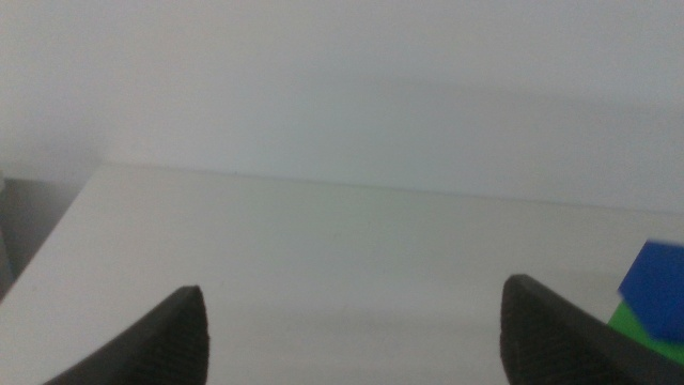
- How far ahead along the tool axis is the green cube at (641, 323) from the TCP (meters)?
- about 0.170 m
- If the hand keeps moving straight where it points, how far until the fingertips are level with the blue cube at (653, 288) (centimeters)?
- about 18.2 cm
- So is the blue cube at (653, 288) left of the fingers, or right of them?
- right
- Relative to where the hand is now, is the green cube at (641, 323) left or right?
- right
